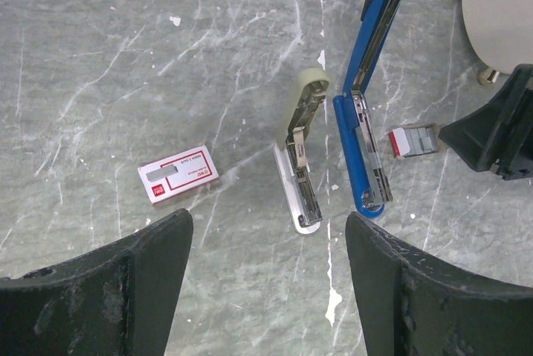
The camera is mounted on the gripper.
the small red-and-white box seen at <182, 171> depth value (millimetres)	313
the small red-and-white box seen at <182, 171> span (millimetres)	67
the small red-and-white box seen at <182, 171> grip opening (millimetres)	37
the blue stapler distance to camera (millimetres)	371
